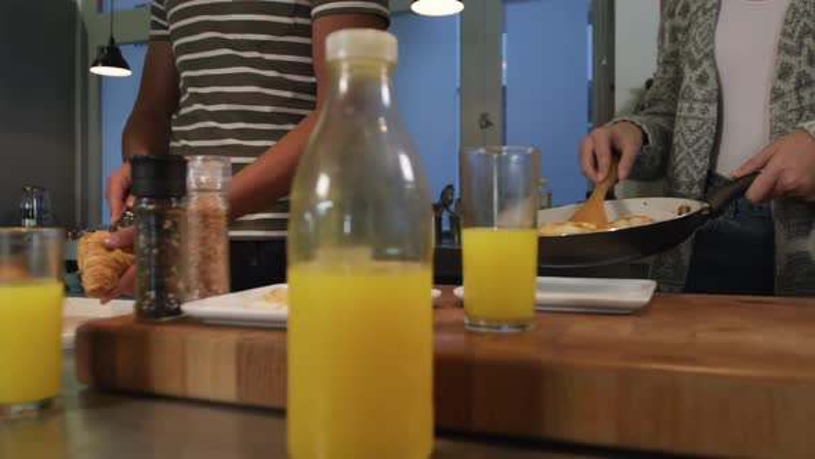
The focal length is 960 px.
Prompt: If I'm looking through this camera, how far away is the glass on counter at pixel <499, 237>? Report lengths in centimetres. Answer in JSON.
Response: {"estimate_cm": 88.4}

Prompt: In terms of distance from the camera, does the wooden spoon exceed the spice shaker jar at pixel <158, 235>? Answer in JSON.
Response: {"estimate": true}

Prompt: Find the distance between the spot at <333, 324> and the camera. Report lengths in centimetres. Answer in JSON.
Response: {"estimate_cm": 64.7}

Prompt: How far from the glass on counter at pixel <499, 237> is the spice shaker jar at pixel <158, 235>? Report lengths in centimetres. Answer in JSON.
Response: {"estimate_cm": 31.5}

